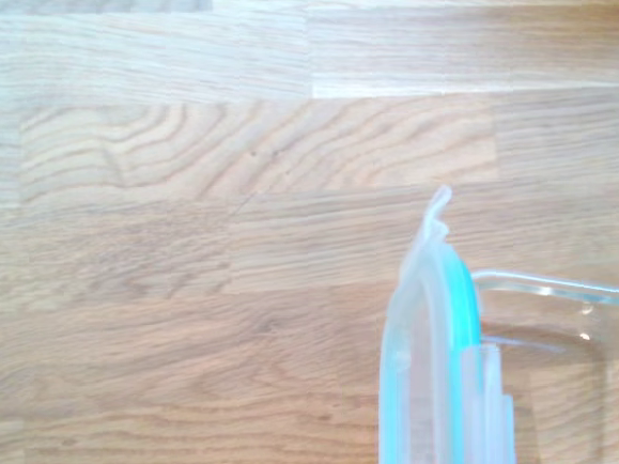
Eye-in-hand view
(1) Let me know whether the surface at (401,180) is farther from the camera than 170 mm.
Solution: yes
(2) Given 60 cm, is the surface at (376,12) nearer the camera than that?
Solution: yes
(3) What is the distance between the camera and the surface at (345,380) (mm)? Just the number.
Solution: 326
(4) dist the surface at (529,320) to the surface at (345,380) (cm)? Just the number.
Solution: 10.5
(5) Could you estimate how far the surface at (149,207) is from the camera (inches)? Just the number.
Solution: 13.0
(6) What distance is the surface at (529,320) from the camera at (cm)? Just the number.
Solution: 34.4
